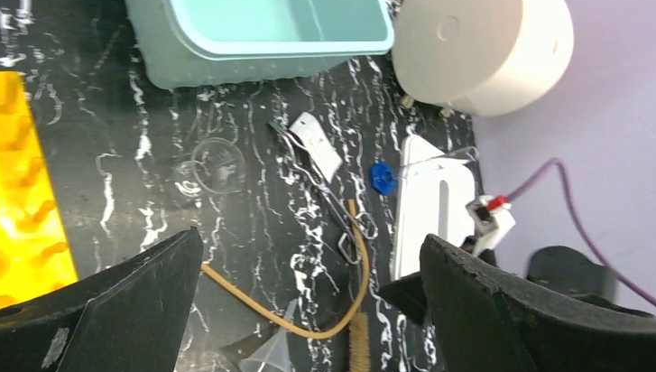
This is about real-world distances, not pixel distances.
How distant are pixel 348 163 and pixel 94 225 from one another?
0.362m

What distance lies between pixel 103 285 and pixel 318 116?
51.5 centimetres

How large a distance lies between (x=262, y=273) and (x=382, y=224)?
23.5 centimetres

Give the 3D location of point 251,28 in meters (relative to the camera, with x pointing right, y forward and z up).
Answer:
(-0.104, 0.523, 0.213)

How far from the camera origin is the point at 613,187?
28.71 inches

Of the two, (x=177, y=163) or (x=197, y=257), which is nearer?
(x=197, y=257)

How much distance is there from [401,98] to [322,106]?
0.669ft

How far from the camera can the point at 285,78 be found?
0.537m

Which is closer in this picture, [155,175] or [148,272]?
[148,272]

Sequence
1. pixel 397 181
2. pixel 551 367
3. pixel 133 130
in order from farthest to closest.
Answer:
pixel 397 181, pixel 133 130, pixel 551 367

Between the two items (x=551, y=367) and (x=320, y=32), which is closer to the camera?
(x=551, y=367)

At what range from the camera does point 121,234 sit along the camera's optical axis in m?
0.377

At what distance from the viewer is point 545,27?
57.4 centimetres

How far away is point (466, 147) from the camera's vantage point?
859mm

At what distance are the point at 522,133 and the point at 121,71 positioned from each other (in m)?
0.775

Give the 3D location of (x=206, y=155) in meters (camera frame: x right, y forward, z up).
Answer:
(-0.143, 0.452, 0.035)

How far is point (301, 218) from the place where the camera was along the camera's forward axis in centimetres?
52.8

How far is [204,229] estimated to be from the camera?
0.435 metres

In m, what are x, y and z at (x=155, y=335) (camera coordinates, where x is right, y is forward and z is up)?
(-0.047, 0.104, -0.041)

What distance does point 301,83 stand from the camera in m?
0.573

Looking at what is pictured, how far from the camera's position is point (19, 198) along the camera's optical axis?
31.6cm

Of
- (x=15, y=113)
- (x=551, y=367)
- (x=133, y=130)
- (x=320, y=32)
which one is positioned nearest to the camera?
(x=551, y=367)

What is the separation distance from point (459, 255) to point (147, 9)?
0.372 m
